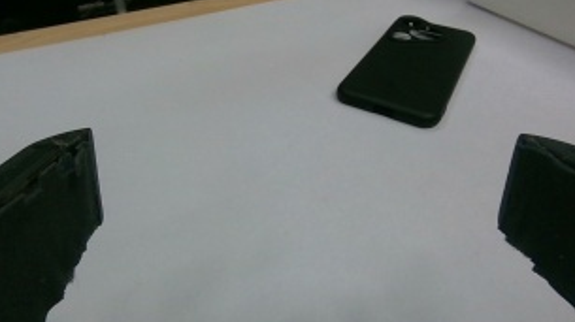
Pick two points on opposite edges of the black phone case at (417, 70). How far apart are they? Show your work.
Real size ≈ 7.3 cm
Edges: (367, 54), (454, 83)
Size in pixels = √((454 - 367)² + (83 - 54)²) = 92 px
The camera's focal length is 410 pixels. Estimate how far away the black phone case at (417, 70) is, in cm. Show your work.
Depth = focal length × real size / size in pixels = 410 × 7.3 / 92 = 32.5 cm
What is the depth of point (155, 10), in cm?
50.4
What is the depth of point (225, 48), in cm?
38.1
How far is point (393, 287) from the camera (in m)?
0.19
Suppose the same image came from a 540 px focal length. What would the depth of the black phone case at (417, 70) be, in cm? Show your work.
Depth = focal length × real size / size in pixels = 540 × 7.3 / 92 = 42.8 cm
